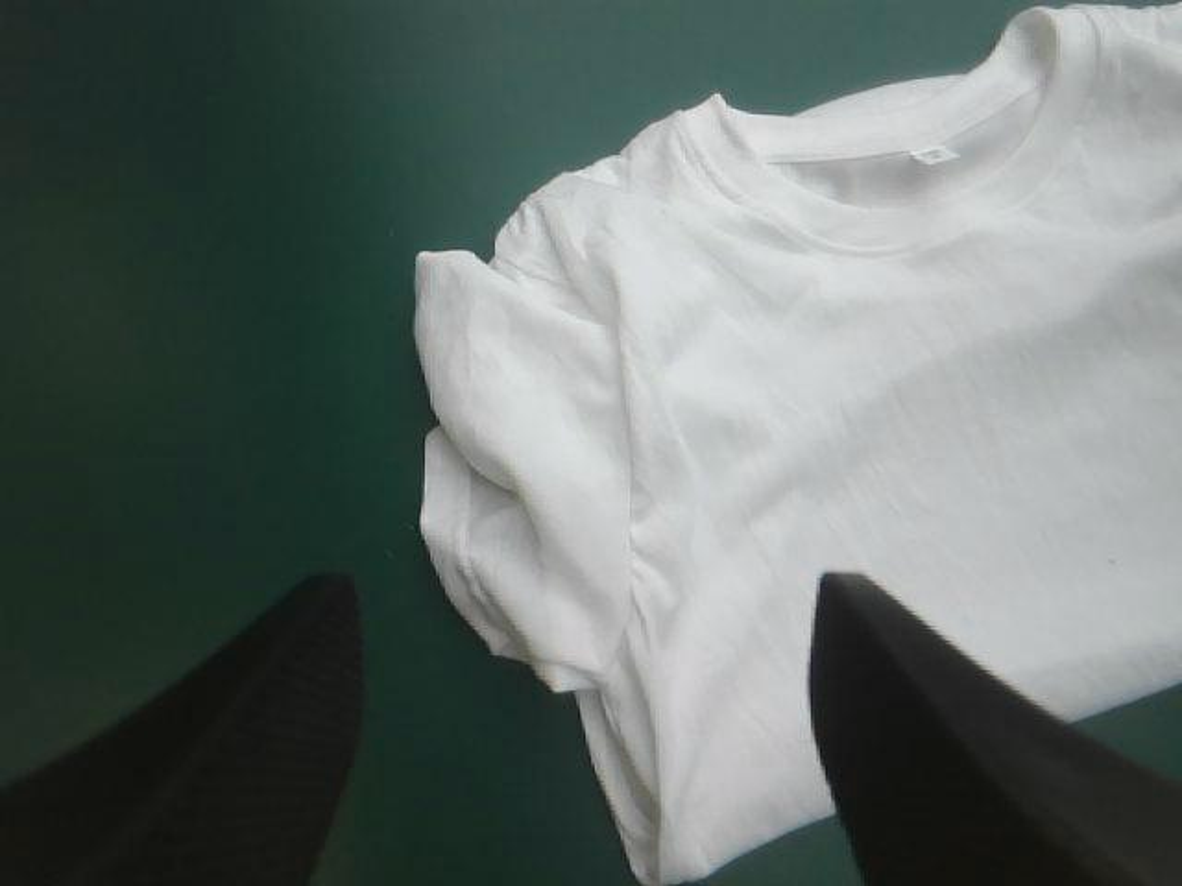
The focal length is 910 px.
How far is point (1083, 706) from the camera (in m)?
0.36
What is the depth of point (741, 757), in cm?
34.8
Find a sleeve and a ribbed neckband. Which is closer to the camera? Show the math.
Sleeve: pixel (523, 517), depth ≈ 35.7 cm
Ribbed neckband: pixel (1044, 50), depth ≈ 42.7 cm
Depths: 35.7 < 42.7
Closer to the camera: sleeve
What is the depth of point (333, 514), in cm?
37.2
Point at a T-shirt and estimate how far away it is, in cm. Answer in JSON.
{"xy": [856, 333], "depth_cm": 39.2}
